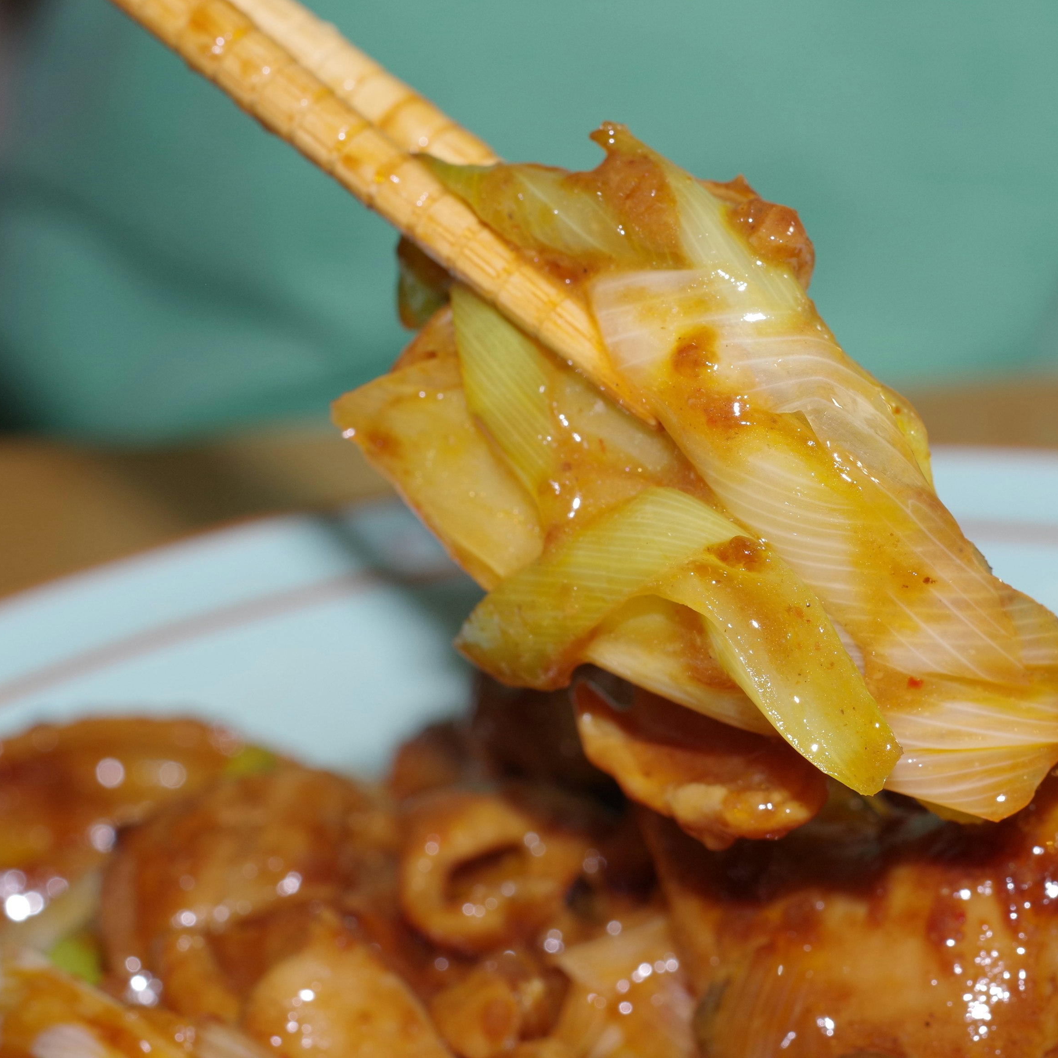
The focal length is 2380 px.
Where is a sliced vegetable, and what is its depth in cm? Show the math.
Pixel: (845, 509)
Opposite edges: (604, 133), (1043, 775)
Apparent size = √((1043 − 604)² + (775 − 133)²) = 778 px
Physical size ≈ 5.8 cm
Depth = focal length × physical size ÷ apparent size = 2380 × 5.8 ÷ 778 = 17.7 cm
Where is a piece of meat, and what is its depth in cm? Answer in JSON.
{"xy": [31, 831], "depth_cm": 25.2}
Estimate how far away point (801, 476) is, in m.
0.18
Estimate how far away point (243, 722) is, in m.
0.27
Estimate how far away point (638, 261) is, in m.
0.18
